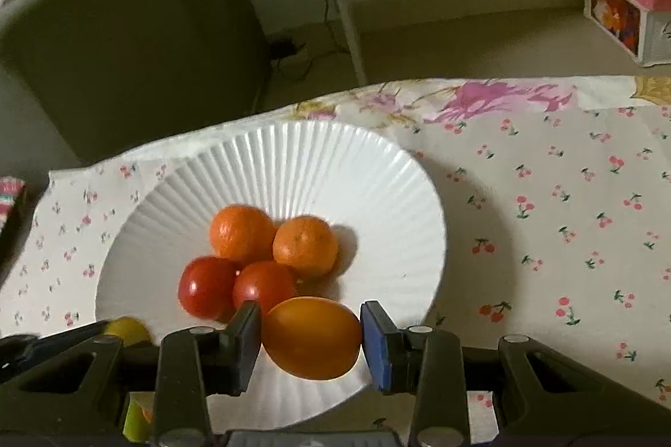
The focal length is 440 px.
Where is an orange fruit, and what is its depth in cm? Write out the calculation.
Pixel: (240, 230)
Edges: (209, 229), (273, 240)
Size in the image = √((273 − 209)² + (240 − 229)²) = 65 px
Physical size ≈ 4.1 cm
Distance = focal length × physical size ÷ size in the image = 440 × 4.1 ÷ 65 = 27.8 cm
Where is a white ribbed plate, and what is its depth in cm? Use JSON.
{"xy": [334, 172], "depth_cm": 28.5}
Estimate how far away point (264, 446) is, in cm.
5.6
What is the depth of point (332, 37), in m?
1.138
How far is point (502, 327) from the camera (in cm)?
21.6
